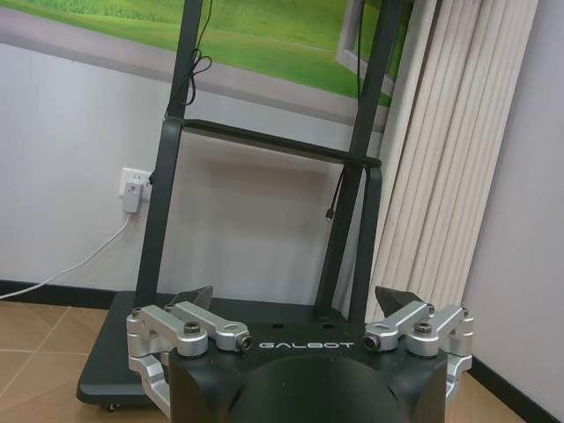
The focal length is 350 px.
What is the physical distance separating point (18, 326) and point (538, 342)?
4.448ft

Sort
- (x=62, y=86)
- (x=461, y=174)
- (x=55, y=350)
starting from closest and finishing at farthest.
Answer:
(x=55, y=350), (x=62, y=86), (x=461, y=174)

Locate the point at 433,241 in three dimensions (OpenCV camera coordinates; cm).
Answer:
(48.4, 8.8, 107.1)

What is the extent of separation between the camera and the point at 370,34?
41.64 inches

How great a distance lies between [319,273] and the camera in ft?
3.848

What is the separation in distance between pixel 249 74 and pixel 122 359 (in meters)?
0.801

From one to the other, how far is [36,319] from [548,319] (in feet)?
4.441

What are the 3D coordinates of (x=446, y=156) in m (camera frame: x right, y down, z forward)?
(0.507, -0.172, 1.032)

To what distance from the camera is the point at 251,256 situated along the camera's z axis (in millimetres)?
1107

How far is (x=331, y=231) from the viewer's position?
1049 millimetres

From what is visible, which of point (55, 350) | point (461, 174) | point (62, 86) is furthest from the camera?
point (461, 174)

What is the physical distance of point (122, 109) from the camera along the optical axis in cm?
94.8

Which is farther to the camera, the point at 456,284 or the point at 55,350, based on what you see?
the point at 456,284

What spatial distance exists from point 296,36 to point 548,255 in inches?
36.59

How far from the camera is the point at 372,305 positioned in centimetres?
105.3

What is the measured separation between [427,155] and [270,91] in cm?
50.4

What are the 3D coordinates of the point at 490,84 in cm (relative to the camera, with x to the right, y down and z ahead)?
(63.3, -38.6, 101.9)

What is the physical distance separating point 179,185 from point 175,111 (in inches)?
9.58

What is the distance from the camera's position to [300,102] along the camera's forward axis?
3.449 ft

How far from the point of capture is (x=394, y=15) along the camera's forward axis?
938 mm

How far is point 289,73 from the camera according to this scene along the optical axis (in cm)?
102.8

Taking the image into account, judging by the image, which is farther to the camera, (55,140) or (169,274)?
(169,274)
